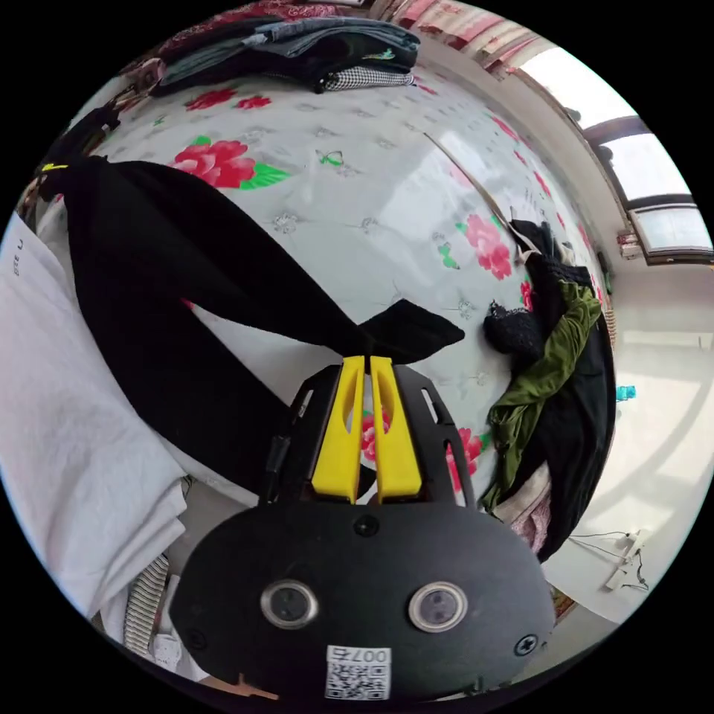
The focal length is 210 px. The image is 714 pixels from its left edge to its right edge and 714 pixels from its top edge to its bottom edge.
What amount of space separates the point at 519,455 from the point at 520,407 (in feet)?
0.43

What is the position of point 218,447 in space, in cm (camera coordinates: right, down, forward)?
(-19.1, 11.3, 23.5)

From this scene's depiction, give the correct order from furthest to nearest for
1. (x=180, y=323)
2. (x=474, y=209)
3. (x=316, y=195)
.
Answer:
(x=474, y=209) → (x=316, y=195) → (x=180, y=323)

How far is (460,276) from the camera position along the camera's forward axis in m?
0.34

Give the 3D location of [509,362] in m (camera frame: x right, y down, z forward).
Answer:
(0.336, -0.005, 0.394)

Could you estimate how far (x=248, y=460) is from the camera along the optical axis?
0.25m

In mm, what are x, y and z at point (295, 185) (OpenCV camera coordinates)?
(-98, -281, 248)

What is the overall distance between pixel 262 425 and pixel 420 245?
373mm

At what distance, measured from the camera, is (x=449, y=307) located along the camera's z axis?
0.34m

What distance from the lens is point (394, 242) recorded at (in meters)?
0.30

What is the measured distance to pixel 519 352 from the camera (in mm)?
330

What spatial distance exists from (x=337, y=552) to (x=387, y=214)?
39.5 centimetres

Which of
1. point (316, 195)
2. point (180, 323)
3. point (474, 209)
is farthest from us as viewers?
point (474, 209)

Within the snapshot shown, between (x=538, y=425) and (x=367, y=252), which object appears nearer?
(x=367, y=252)

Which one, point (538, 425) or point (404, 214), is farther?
point (538, 425)

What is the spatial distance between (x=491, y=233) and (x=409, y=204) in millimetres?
232

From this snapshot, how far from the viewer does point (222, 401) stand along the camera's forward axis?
9.29 inches

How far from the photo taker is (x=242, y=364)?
24.5 cm

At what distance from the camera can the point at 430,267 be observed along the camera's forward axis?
1.052 feet

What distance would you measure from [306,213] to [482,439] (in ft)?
1.73

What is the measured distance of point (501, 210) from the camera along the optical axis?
395 mm

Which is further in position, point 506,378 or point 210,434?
point 506,378

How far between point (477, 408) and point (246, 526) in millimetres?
424
